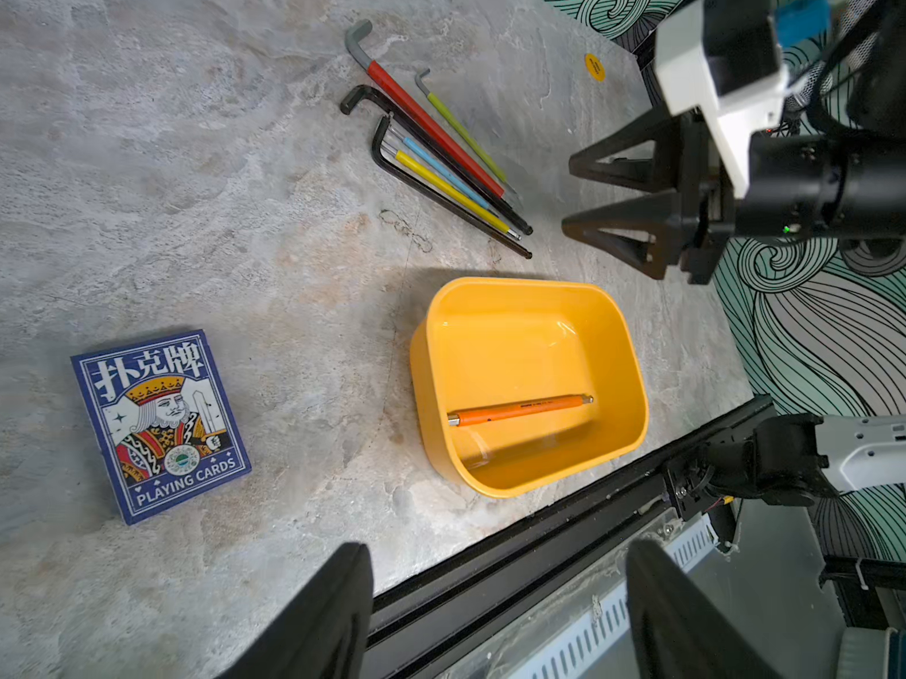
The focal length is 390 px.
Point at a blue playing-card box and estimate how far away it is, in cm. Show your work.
Location: (159, 426)
Edge pixels: (137, 344), (189, 499)
Size in the image = √((189 − 137)² + (499 − 344)²) = 163 px
Physical size ≈ 8.9 cm
Depth = focal length × physical size ÷ size in the image = 390 × 8.9 ÷ 163 = 21.3 cm
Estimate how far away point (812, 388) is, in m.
0.697
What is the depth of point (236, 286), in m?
0.278
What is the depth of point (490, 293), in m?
0.344
